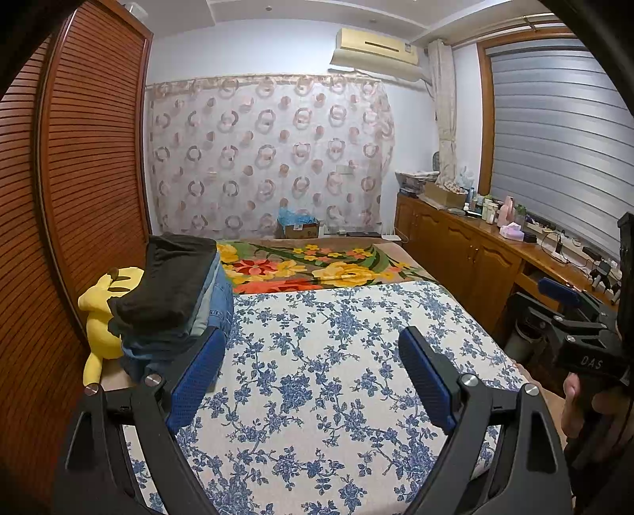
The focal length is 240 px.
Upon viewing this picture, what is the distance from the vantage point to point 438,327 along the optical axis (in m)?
0.435

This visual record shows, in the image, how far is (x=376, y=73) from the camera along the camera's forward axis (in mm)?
1630

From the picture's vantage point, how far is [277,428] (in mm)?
259

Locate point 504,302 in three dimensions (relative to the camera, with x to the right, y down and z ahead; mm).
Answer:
(1109, 201, 1082)

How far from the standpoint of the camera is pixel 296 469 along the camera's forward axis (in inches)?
8.17

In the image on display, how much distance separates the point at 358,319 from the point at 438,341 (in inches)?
6.43

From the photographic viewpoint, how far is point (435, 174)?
1868 mm

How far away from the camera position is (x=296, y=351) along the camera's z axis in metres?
0.387

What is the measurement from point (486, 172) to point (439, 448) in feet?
6.673

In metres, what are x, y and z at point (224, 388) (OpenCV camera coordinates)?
(-0.124, 0.174, 0.307)

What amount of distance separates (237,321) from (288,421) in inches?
8.99

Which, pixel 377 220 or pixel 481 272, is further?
pixel 377 220

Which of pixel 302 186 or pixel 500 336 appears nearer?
pixel 500 336

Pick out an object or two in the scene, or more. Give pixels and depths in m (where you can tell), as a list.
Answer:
- cardboard box (301, 228): 1.923 m
- blue-flowered white cloth (337, 376): 0.339 m
- slatted wooden wardrobe (79, 178)
- yellow plush toy (103, 317): 0.462 m

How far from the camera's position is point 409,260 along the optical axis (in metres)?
1.376

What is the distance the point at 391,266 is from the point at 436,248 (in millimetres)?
704

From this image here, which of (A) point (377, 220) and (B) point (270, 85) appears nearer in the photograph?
(B) point (270, 85)

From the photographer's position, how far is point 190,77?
142.3cm
